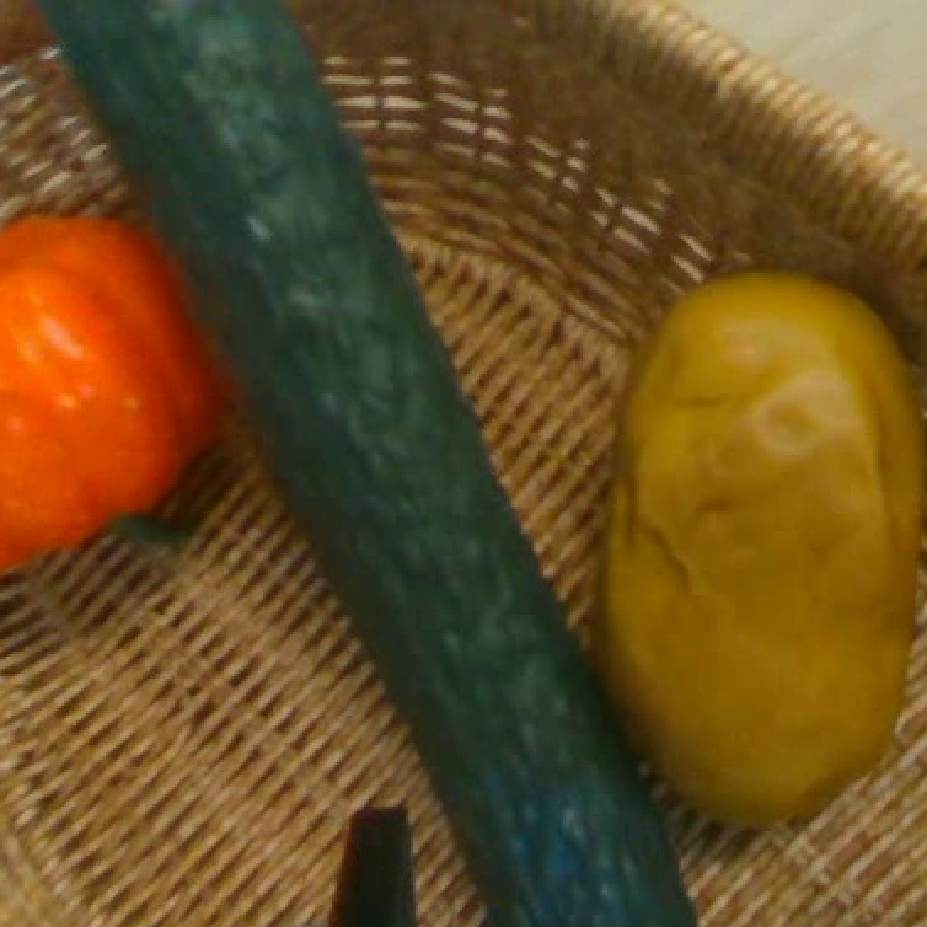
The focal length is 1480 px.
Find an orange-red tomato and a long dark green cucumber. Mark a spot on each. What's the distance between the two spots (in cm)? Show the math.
Orange-red tomato: at (6, 384), depth ~ 26.6 cm
Long dark green cucumber: at (387, 465), depth ~ 25.2 cm
Offset across the image ~ 7.0 cm
Depth offset = 26.6 - 25.2 = 1.4 cm
Distance = sqrt(offset across the image**2 + depth offset**2) = sqrt(7.0**2 + 1.4**2) = 7.1 cm
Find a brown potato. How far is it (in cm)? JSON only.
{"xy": [768, 544], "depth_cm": 23.2}
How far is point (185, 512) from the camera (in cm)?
33.0
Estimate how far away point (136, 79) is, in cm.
24.4
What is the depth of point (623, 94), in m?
0.254
